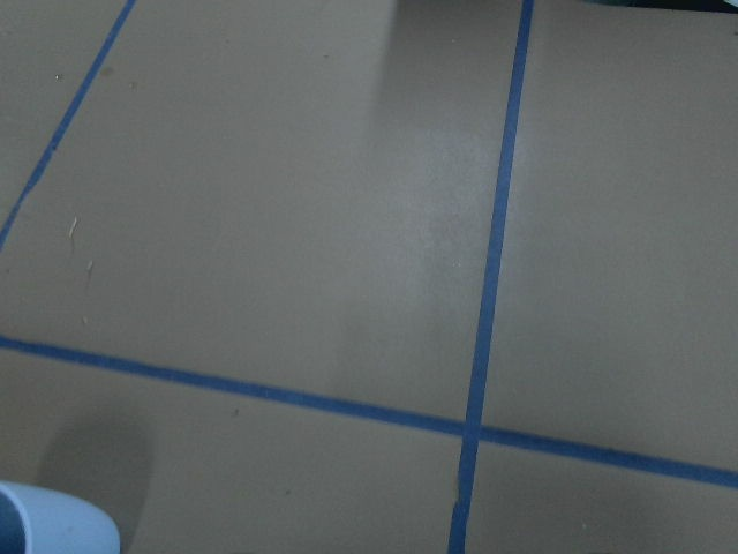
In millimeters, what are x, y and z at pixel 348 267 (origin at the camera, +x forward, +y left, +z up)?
(405, 16, 6)

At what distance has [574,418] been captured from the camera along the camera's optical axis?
34.7cm

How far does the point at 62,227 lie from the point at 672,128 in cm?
50.6

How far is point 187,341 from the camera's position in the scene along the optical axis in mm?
391

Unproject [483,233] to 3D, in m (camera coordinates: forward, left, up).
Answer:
(0.406, -0.086, 0.032)

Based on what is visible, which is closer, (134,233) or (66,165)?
(134,233)

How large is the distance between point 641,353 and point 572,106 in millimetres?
214

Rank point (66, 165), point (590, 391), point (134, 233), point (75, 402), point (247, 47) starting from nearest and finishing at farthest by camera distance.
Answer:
point (590, 391) → point (75, 402) → point (134, 233) → point (66, 165) → point (247, 47)

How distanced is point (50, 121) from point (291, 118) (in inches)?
8.97

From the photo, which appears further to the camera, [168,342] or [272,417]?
[168,342]

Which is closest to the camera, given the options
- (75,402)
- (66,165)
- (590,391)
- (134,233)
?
(590,391)

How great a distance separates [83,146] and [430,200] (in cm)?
31.4

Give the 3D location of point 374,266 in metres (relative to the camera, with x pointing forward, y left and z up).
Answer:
(0.403, -0.003, 0.007)

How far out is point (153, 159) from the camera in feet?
1.52

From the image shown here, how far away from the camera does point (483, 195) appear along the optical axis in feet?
1.38

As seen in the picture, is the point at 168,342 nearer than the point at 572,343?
No

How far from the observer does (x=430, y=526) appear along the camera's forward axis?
12.91 inches

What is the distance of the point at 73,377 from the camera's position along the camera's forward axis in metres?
0.39

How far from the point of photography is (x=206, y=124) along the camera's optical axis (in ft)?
1.55

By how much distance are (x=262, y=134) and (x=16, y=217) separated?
21.9 centimetres

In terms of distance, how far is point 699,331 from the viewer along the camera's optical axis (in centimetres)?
36.2

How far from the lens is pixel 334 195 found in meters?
0.43

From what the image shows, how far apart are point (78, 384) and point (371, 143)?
29.2 cm
